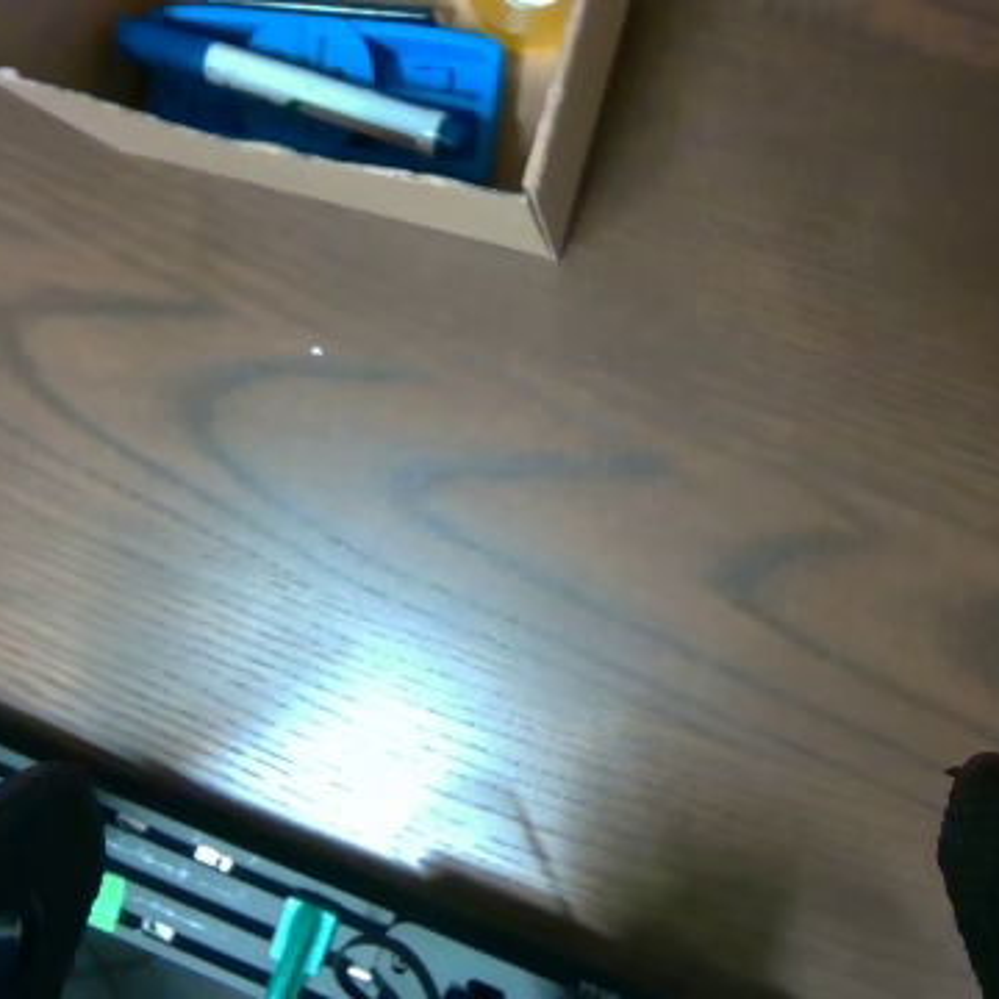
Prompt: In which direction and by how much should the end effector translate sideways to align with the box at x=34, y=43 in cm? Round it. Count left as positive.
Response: +16

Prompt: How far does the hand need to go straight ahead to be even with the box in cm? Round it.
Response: 27

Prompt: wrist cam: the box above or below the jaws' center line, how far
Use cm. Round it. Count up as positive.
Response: +9

